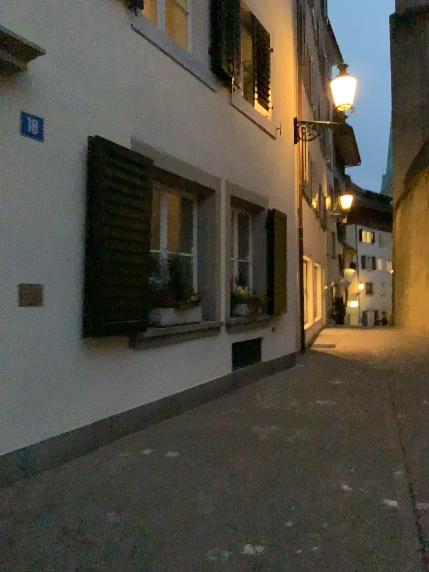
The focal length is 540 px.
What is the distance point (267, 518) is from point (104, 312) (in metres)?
1.97

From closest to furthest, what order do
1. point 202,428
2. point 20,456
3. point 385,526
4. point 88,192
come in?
point 385,526
point 20,456
point 88,192
point 202,428

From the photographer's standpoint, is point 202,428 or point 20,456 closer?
point 20,456

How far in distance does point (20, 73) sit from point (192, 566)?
303cm

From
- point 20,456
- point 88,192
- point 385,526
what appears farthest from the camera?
point 88,192

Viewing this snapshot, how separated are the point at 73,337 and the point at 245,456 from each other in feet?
5.12

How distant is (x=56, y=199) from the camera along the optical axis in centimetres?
377

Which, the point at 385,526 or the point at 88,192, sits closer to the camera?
the point at 385,526

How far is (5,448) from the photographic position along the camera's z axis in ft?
11.1

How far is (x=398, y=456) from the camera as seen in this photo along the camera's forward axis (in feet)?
13.6

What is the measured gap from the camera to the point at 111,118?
171 inches

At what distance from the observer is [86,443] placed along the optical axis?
404cm

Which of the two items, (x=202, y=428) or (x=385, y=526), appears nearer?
(x=385, y=526)

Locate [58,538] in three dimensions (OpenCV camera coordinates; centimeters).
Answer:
(-78, 127, 271)

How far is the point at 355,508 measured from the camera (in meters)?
3.21

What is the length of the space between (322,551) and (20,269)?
243 centimetres

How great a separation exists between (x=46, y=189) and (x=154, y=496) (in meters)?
2.13

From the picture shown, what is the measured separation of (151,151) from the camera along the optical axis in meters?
4.92

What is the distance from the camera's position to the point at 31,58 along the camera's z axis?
3.41 meters

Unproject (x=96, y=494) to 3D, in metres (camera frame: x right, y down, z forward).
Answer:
(-0.71, 1.26, 3.26)

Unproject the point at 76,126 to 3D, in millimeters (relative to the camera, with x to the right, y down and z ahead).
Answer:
(-1016, -1174, 3949)

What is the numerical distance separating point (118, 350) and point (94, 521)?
1778mm

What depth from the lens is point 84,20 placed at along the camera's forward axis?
13.3 ft
